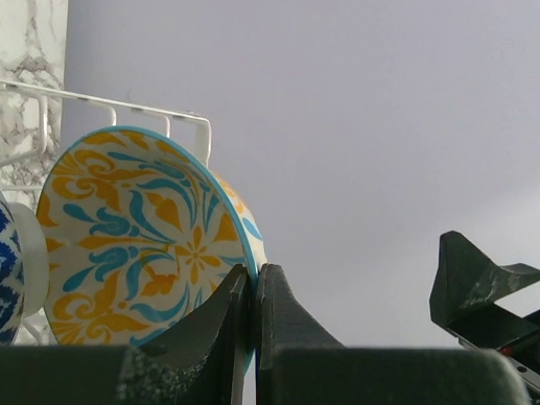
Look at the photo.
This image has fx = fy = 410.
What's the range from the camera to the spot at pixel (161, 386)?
1.6 inches

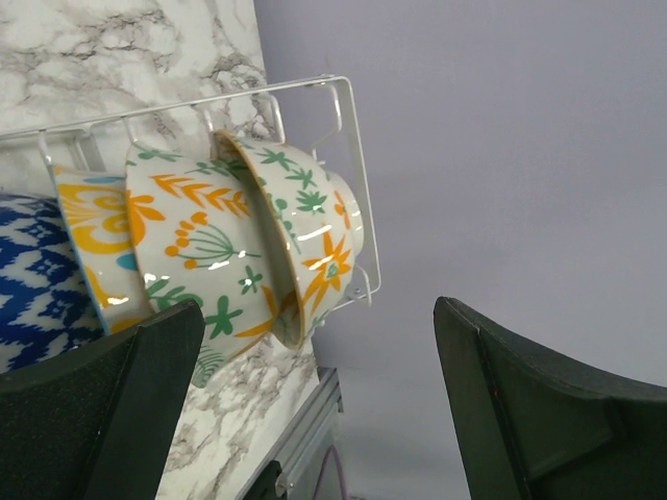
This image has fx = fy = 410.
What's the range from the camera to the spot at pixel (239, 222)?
6.5 inches

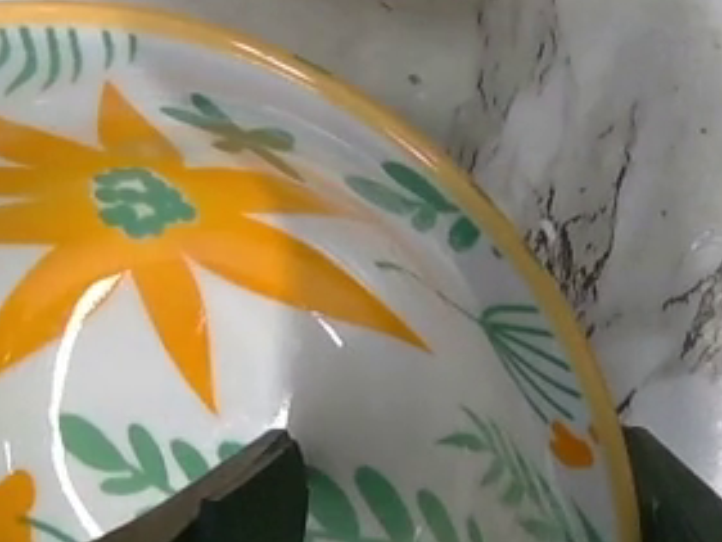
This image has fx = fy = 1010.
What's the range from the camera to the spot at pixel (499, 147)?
5.9 inches

